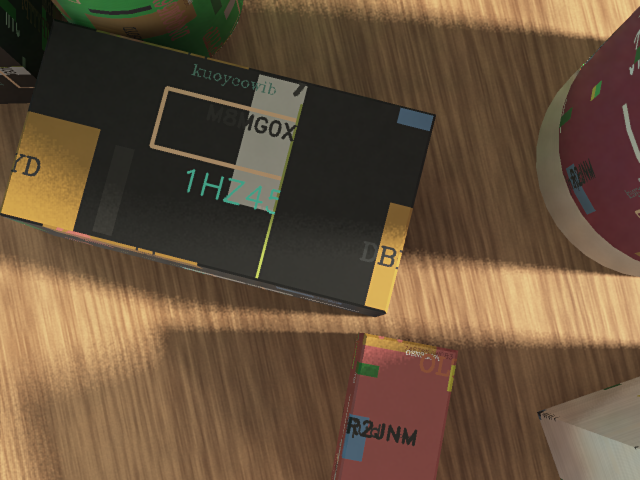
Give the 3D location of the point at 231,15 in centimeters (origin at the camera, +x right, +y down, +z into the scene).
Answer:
(-3.2, -8.1, 39.9)

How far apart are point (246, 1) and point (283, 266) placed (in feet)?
0.425

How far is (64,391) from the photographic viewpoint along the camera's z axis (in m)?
0.409

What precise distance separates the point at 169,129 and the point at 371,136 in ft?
0.204

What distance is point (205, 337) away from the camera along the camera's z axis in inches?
16.17

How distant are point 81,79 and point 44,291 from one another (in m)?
0.101

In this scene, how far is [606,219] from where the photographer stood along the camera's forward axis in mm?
354

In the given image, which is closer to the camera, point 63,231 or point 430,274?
point 63,231

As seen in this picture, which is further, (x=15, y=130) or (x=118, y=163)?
(x=15, y=130)

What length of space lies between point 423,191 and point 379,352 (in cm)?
9.4

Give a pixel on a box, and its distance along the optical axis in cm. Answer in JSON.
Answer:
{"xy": [218, 168], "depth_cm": 34.1}

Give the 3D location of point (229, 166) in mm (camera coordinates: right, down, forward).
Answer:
(-28, -23, 341)

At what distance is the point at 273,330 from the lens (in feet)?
1.348

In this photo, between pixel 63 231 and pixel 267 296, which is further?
pixel 267 296

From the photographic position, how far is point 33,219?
0.340 metres

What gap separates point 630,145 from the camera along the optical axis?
298 mm

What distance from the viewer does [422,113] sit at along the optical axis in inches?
13.49

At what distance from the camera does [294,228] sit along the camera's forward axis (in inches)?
13.38
